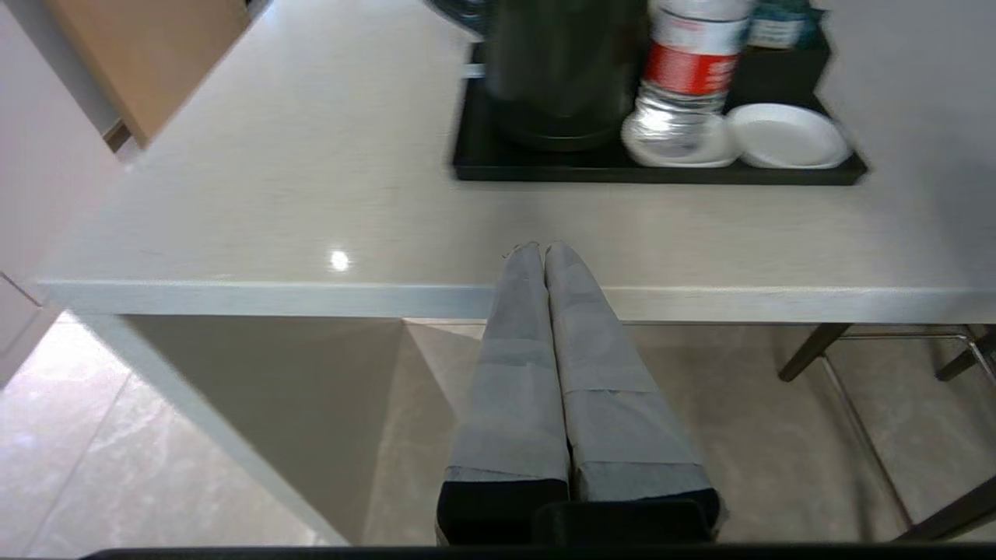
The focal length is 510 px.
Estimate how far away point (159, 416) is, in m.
1.222
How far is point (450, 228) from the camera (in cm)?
40.3
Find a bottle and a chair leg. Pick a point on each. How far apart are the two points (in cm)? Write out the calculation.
Bottle: at (700, 26), depth ≈ 36.1 cm
Chair leg: at (797, 362), depth ≈ 114.9 cm
Offset in the image plane ≈ 65.0 cm
Depth offset = 114.9 - 36.1 = 78.8 cm
Distance = sqrt(offset in the image plane^2 + depth offset^2) = sqrt(65.0^2 + 78.8^2) = 102.1 cm
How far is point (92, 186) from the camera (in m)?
1.536
